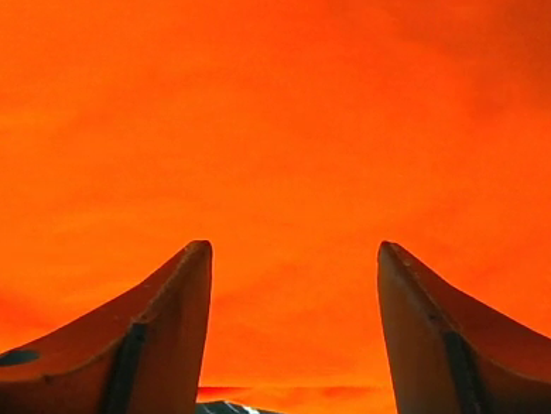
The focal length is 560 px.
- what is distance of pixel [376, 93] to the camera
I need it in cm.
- 18.1cm
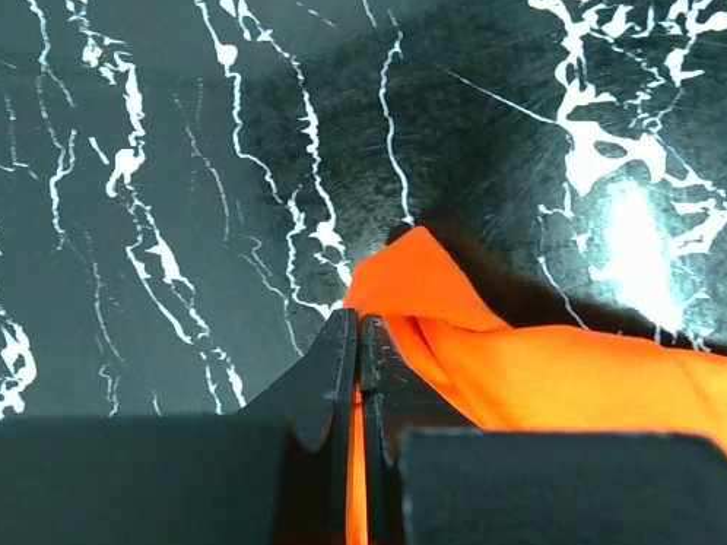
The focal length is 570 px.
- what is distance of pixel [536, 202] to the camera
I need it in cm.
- 17.5cm
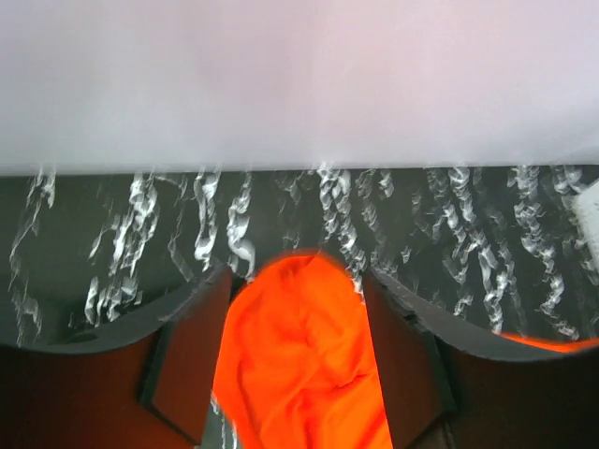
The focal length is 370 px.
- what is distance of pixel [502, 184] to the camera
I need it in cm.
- 58.5cm
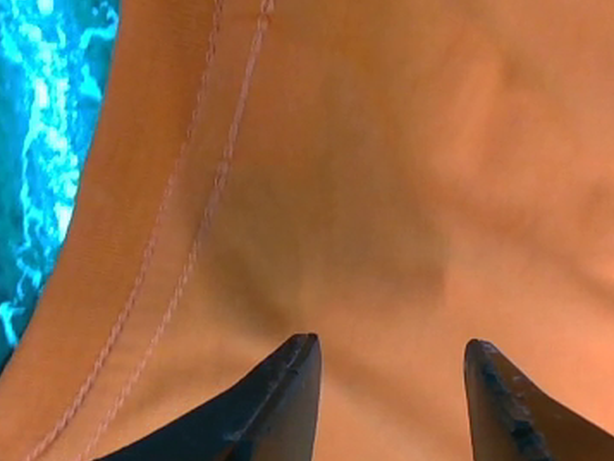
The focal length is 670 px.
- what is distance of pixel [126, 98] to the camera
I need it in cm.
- 13.6cm
